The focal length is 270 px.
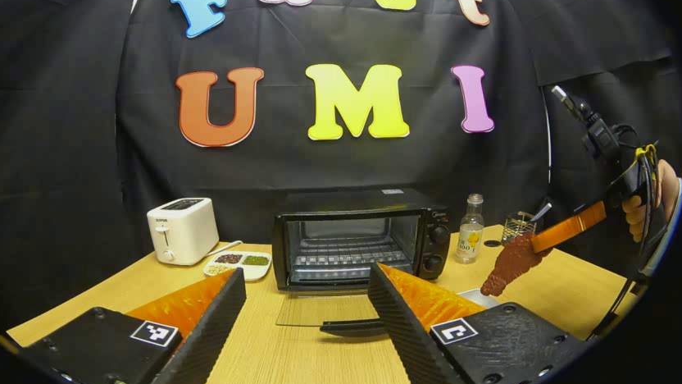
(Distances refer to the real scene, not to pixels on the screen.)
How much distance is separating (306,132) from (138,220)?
694 millimetres

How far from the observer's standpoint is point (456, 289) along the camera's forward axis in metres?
0.460

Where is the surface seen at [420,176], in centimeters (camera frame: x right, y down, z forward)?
(26.5, -5.4, 83.7)

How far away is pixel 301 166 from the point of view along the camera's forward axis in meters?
0.789

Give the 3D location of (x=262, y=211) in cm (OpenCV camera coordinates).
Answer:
(-24.0, 7.2, 78.7)

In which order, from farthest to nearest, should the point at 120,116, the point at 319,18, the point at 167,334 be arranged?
the point at 319,18 > the point at 120,116 > the point at 167,334

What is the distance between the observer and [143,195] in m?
0.719

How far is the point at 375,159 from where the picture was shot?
32.13 inches

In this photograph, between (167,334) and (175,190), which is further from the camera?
(175,190)

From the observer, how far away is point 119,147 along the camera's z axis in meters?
0.632

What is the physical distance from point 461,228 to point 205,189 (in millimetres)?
735

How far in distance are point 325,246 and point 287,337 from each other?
0.974ft

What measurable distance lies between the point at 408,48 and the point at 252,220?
888 millimetres

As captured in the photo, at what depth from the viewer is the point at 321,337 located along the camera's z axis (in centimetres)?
35.2

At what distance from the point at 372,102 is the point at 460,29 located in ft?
1.874

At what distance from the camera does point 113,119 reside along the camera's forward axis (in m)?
0.582

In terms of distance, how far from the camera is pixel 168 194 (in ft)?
2.397

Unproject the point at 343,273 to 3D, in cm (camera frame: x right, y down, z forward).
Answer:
(0.9, 18.5, 50.0)

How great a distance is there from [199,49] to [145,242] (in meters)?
0.816

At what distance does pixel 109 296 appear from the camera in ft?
1.088

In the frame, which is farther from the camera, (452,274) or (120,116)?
(120,116)

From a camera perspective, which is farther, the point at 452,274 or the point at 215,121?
the point at 215,121

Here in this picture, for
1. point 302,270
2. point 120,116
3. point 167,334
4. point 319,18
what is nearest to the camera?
point 167,334
